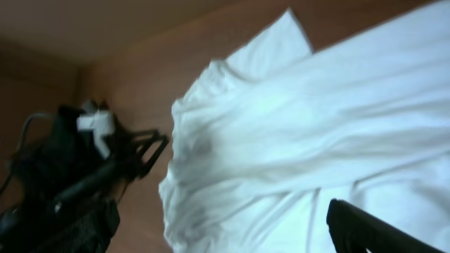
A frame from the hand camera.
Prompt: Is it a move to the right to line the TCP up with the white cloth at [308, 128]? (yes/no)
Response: Yes.

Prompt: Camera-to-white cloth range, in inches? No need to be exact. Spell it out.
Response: Fourteen inches.

